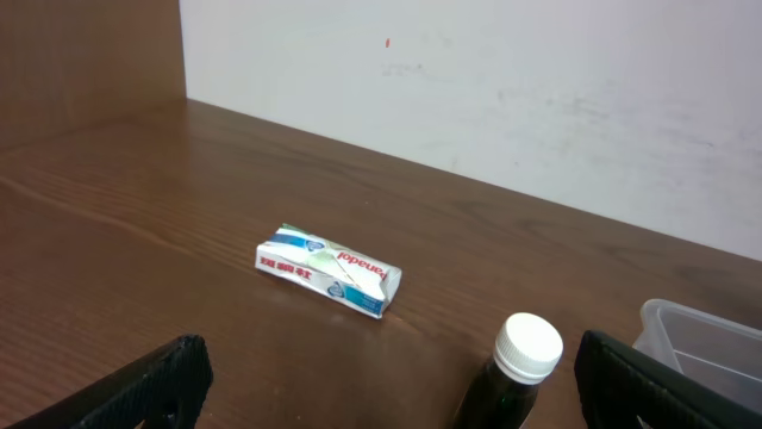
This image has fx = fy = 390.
Q: To set a cup down right next to the bottle near (501, 395), which side of the image should it go on, left or right?
A: right
B: left
A: A
Q: Suppose the picture were reflected as in a mirror. Where would the gripper sit relative to the bottle near (501, 395), left or right?
A: right
B: left
A: A
